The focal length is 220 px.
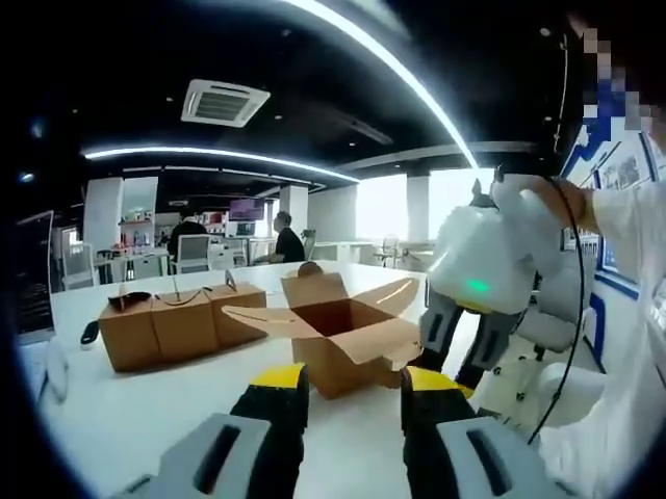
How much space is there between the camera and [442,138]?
3.234 metres

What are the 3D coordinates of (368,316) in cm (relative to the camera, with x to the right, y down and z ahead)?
(2.8, 6.9, 30.2)

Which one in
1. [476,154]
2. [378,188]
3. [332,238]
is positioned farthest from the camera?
[332,238]

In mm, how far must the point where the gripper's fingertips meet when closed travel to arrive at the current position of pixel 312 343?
107

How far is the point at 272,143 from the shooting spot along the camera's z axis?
344.9 cm

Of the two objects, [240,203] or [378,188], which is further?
[378,188]

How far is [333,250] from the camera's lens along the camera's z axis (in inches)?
181.25

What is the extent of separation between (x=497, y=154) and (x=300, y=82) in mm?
3687

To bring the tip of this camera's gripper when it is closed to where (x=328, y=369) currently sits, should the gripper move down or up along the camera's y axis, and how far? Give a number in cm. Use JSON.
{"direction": "down", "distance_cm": 5.3}

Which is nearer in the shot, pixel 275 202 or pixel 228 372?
pixel 228 372

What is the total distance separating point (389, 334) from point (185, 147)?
433.5 centimetres

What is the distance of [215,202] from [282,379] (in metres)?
6.674

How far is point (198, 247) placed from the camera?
2225 millimetres

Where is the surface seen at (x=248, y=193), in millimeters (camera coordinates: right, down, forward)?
(-2992, -2187, 5782)

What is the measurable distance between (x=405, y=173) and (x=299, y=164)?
2.440 metres

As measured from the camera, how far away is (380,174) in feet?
16.300

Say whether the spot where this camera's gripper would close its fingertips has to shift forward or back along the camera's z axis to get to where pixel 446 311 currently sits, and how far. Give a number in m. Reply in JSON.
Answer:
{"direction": "forward", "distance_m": 0.046}

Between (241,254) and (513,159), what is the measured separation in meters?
5.590

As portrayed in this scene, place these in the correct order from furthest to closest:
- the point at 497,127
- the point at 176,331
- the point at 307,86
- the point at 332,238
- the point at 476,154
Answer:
the point at 332,238 → the point at 476,154 → the point at 497,127 → the point at 307,86 → the point at 176,331

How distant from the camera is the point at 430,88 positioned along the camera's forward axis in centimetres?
177.7

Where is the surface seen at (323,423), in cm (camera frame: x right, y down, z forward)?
(-2.5, 15.1, 17.3)

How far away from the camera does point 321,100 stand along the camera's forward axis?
2277mm

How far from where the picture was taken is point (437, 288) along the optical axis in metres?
0.119

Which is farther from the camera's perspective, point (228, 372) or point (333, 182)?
point (333, 182)

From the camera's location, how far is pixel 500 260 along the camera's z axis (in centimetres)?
9.6

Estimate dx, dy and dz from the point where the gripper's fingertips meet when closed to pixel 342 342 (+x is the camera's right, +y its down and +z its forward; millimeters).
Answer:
(-3, 16, 63)

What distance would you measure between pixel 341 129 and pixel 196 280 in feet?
11.259
